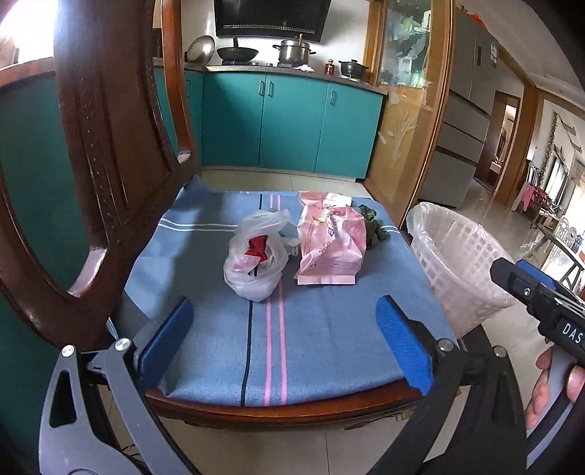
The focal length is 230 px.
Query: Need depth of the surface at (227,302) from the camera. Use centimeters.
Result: 25.0 centimeters
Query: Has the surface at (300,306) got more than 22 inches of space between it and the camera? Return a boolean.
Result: false
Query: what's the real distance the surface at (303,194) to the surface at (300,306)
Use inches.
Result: 6.2 inches
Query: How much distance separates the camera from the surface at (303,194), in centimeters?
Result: 32.2 centimeters
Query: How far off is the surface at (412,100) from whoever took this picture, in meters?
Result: 1.005 meters
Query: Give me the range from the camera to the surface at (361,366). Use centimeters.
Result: 19.1 centimeters
